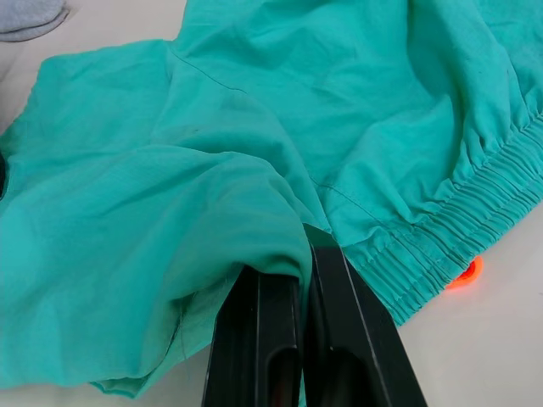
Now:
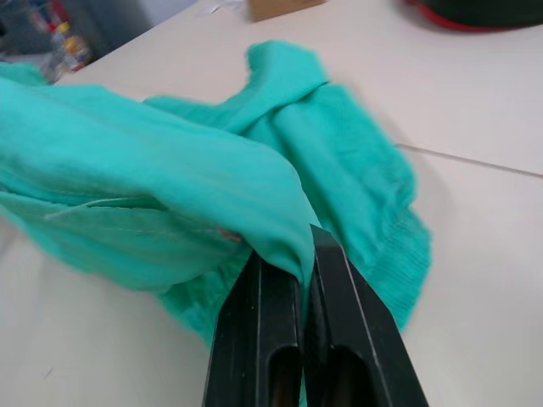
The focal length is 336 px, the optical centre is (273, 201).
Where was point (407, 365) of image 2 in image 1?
on the gripper
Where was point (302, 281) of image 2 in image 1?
on the gripper
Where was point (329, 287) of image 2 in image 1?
on the gripper
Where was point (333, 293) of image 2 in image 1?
on the gripper
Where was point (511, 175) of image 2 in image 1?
out of view
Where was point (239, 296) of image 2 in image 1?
on the gripper
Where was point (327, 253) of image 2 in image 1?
on the gripper
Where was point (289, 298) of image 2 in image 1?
on the gripper
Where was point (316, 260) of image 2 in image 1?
on the gripper
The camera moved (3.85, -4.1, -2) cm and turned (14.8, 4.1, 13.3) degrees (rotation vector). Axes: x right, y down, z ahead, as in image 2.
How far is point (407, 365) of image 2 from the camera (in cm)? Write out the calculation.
In image 1: it moves with the camera, so can't triangulate
Depth by eye: about 5.6 cm
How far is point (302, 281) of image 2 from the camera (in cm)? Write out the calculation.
In image 1: it moves with the camera, so can't triangulate
Depth by eye: about 6.5 cm
